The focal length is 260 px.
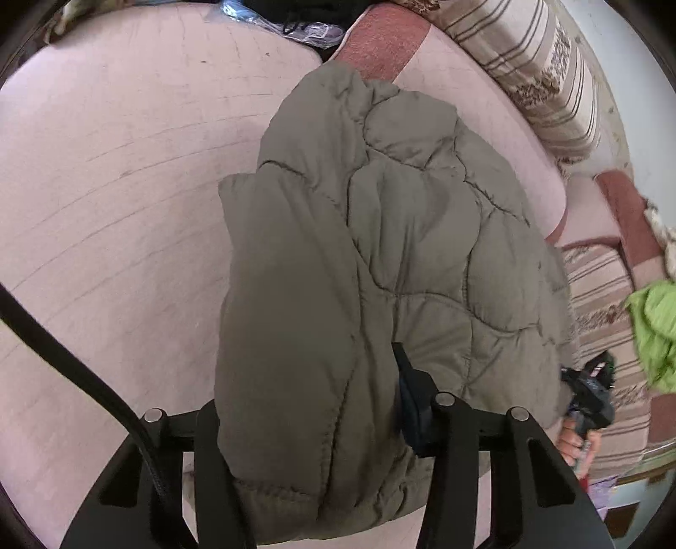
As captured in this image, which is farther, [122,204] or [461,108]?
[461,108]

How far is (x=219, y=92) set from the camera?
19.7 centimetres

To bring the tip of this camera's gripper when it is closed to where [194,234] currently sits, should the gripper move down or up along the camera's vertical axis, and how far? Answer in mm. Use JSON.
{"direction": "up", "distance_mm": 67}

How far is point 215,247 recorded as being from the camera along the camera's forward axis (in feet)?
0.53

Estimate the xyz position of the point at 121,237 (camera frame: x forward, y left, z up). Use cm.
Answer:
(12.2, 13.8, 2.9)

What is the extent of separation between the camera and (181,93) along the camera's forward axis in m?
0.17

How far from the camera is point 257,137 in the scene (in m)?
0.21

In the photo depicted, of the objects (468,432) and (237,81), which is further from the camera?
(237,81)

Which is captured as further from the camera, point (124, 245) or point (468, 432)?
point (124, 245)

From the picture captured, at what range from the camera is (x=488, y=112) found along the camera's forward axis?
1.174 ft

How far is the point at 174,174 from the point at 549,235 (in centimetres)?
87.6

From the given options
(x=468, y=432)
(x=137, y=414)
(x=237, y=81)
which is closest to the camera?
(x=468, y=432)

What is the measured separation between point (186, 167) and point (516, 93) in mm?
616

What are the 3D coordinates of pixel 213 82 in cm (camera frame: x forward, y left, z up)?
(19.5, 13.3, 21.6)

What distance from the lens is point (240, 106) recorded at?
20.7cm

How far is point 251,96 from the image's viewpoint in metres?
0.22

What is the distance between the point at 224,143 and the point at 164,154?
5.4cm

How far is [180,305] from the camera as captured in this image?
5.38 inches

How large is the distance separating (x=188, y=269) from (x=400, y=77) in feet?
1.40

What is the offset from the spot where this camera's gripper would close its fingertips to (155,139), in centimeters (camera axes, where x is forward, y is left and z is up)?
(1.9, 14.8, 15.2)

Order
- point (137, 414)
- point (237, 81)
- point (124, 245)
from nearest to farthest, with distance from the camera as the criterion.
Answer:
point (137, 414) < point (124, 245) < point (237, 81)

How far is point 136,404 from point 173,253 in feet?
0.32

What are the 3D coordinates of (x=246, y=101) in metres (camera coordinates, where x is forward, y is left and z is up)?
(0.214, 0.095, 0.191)

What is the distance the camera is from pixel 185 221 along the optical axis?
0.498 feet

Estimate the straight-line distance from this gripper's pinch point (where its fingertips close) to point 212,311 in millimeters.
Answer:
81

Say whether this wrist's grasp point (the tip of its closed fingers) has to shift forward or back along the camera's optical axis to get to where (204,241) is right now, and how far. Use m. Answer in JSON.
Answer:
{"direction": "forward", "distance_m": 0.026}

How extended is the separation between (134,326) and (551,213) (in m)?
0.86
